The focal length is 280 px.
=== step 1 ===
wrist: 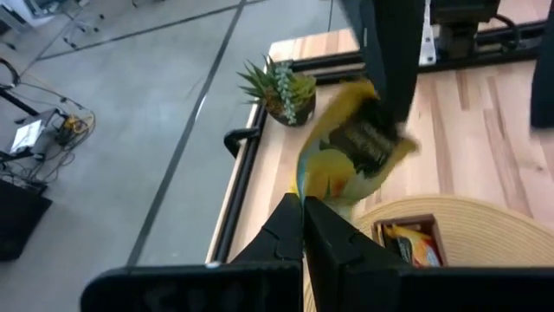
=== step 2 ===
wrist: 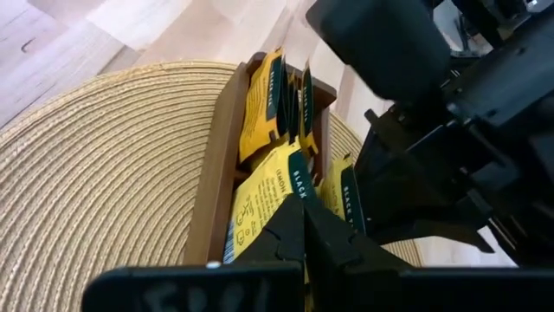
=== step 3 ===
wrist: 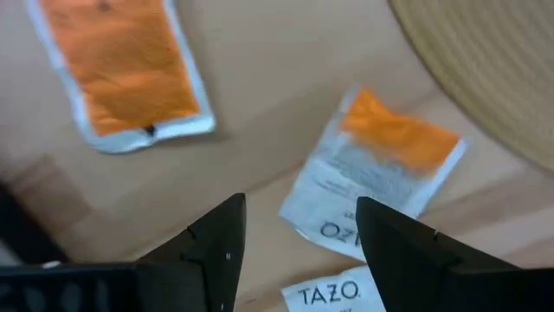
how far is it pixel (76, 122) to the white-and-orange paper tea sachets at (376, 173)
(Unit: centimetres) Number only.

15.2

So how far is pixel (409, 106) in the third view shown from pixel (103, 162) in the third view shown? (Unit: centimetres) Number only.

15.7

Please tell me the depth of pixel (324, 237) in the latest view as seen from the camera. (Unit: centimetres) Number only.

14.9

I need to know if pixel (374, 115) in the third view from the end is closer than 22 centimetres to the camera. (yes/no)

yes

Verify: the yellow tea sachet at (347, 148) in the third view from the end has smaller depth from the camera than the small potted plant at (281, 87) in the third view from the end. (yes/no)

yes

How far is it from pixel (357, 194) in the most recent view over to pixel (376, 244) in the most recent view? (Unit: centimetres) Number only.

5.4

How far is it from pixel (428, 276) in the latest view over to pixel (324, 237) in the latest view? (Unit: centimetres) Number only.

8.8

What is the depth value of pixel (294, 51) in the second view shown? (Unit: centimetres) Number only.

31.1

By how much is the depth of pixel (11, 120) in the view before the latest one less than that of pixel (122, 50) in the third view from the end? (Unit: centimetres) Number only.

314.3

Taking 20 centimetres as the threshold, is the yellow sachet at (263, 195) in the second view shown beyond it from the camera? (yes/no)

no

